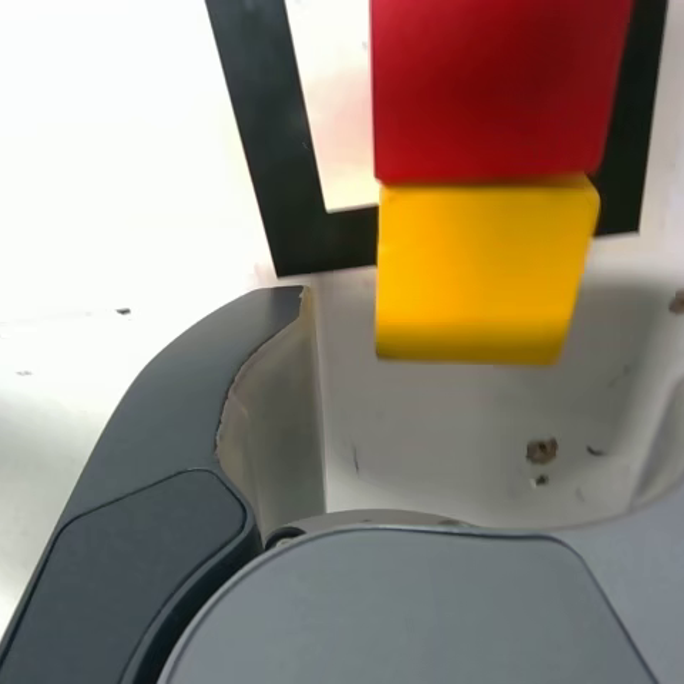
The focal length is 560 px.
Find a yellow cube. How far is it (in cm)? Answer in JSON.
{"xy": [483, 268], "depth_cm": 11.2}
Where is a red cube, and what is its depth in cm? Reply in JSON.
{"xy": [495, 86], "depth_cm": 9.2}
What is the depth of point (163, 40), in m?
0.13
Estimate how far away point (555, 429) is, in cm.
18.1
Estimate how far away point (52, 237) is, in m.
0.17
